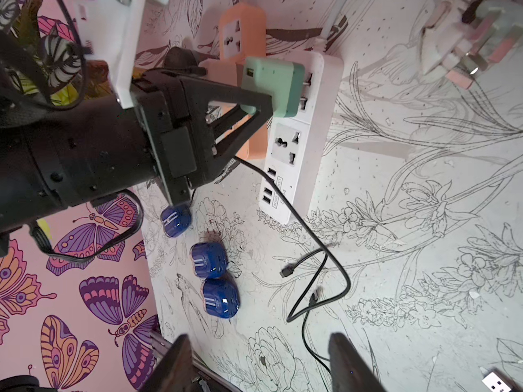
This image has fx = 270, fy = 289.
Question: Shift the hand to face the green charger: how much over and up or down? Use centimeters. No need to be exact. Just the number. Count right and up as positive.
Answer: 1, 7

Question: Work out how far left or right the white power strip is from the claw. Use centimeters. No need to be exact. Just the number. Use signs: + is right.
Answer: 3

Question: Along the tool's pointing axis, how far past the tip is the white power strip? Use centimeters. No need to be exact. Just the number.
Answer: 20

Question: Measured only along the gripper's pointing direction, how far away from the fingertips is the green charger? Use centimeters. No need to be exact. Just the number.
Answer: 17

